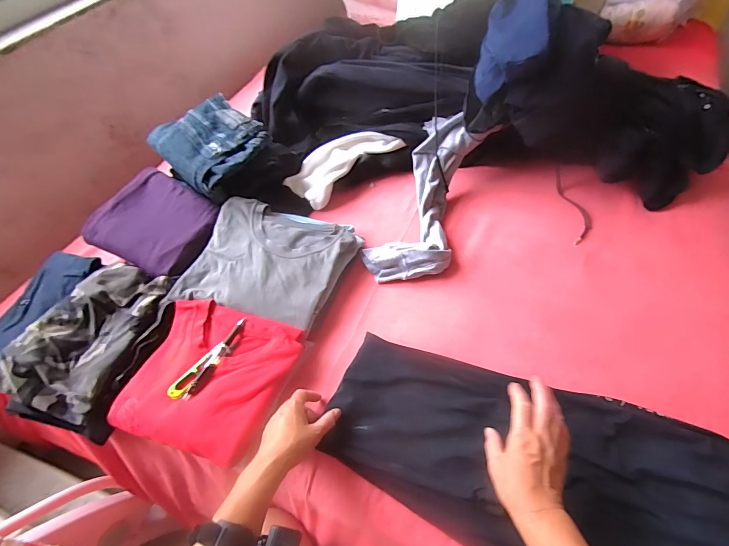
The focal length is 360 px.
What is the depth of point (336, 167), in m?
0.79
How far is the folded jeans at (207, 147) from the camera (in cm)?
75.3
